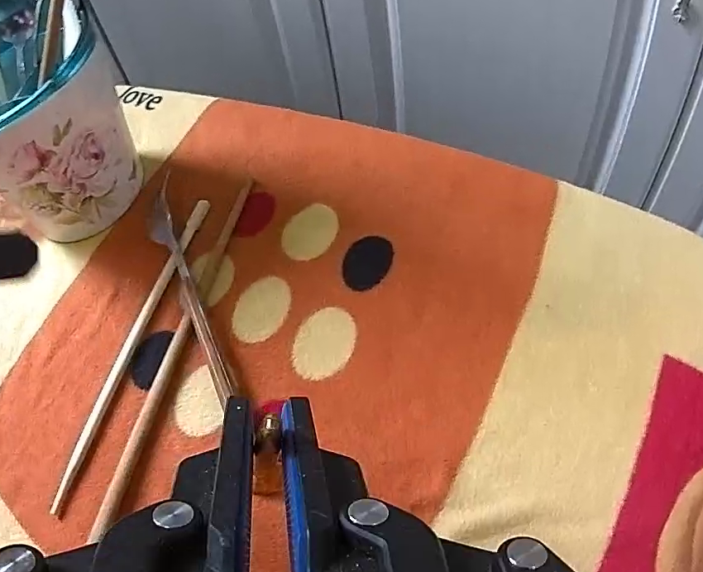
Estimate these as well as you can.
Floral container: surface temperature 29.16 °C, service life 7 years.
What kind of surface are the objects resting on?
They are on a colorful patterned cloth with orange, cream and pinkish-red areas.
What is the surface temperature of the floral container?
29.16 °C
Distance of the spot located at column 186, row 276 from the lens?
282 mm.
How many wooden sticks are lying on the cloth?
Two
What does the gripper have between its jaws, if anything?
What looks like the end of a small amber-brown object
